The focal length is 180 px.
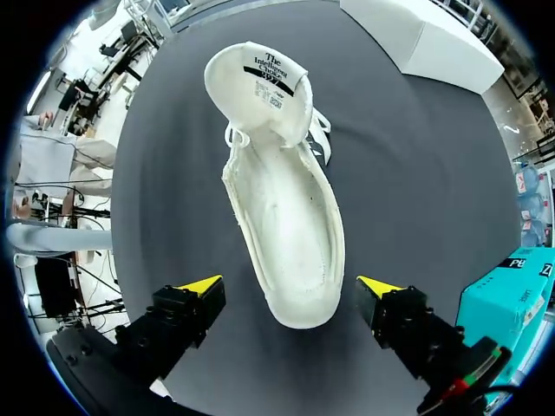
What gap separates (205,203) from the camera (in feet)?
0.77

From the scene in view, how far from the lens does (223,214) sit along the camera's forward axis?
23.0 cm

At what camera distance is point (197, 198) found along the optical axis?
0.777ft

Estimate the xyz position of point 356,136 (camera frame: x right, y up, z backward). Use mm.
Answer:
(89, 104, -219)

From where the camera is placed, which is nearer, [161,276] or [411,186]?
[411,186]

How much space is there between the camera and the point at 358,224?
8.28 inches

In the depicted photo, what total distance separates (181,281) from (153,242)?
3.42 inches

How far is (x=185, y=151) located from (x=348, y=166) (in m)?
0.25

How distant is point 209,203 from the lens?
0.23m

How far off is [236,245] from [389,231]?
196mm

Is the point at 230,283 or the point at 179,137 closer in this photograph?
the point at 230,283

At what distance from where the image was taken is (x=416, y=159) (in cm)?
20.7

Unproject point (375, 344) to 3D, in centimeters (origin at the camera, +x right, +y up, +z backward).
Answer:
(12.4, -19.0, -19.2)

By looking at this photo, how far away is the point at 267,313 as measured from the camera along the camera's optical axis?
8.38 inches

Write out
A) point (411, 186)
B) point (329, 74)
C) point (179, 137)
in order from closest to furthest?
point (411, 186) → point (329, 74) → point (179, 137)

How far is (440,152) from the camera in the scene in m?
0.20

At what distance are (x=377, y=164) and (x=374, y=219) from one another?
0.240 ft
